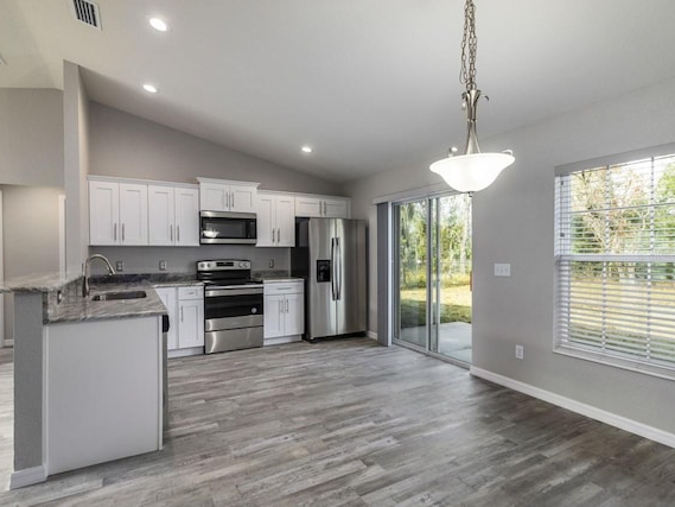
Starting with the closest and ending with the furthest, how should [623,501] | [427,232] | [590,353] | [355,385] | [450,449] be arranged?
[623,501] < [450,449] < [590,353] < [355,385] < [427,232]

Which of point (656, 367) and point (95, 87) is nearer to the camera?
point (656, 367)

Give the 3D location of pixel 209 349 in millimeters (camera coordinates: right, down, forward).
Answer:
(-1675, 1253, 4564)

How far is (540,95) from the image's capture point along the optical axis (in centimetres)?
285

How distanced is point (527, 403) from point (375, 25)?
325 cm

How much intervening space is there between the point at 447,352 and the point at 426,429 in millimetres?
1906

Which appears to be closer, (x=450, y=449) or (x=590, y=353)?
(x=450, y=449)

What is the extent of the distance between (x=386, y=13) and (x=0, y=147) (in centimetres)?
459

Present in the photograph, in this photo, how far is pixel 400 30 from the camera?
240 cm

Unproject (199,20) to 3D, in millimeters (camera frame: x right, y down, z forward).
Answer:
(-1028, -1731, 2606)

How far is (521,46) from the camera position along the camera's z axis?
2.36m

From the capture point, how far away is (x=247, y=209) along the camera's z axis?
5003mm

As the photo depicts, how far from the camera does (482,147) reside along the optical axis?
12.5 ft

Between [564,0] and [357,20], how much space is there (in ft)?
3.89

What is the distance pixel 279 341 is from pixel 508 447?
3.35 meters

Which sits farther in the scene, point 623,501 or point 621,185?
point 621,185

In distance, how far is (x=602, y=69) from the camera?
2468 mm

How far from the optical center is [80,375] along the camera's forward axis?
2.13 metres

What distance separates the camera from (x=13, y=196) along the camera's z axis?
4.72m

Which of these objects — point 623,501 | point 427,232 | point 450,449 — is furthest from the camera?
point 427,232

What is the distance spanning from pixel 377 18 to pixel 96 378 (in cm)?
291

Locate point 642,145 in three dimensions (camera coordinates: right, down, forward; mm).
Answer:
(2176, -772, 2609)

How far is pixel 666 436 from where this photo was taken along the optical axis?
8.20 ft
